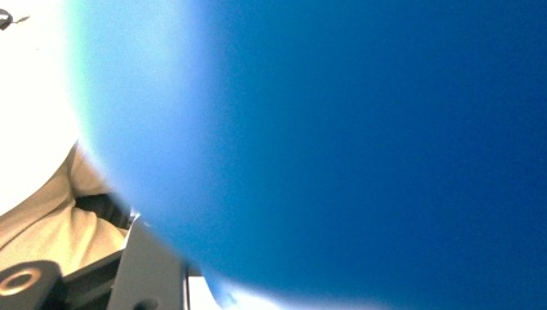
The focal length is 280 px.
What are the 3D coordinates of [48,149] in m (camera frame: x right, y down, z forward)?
(-0.245, -0.006, 0.303)

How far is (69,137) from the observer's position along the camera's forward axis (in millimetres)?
321

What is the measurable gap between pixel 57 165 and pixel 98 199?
8.2cm

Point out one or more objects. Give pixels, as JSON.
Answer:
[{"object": "bottle", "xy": [360, 141]}]

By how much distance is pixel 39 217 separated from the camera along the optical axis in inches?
11.60

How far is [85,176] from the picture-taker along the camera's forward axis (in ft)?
1.135

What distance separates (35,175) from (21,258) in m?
0.085

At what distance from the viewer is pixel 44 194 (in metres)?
0.304

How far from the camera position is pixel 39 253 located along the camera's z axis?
269 millimetres

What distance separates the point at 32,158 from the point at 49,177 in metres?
0.027

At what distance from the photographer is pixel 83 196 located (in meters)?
0.363

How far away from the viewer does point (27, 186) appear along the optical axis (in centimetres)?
29.1

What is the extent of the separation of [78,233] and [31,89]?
0.164 meters

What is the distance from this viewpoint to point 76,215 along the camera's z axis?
32.3 centimetres

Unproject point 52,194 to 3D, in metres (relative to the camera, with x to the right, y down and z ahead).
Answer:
(-0.247, 0.045, 0.311)
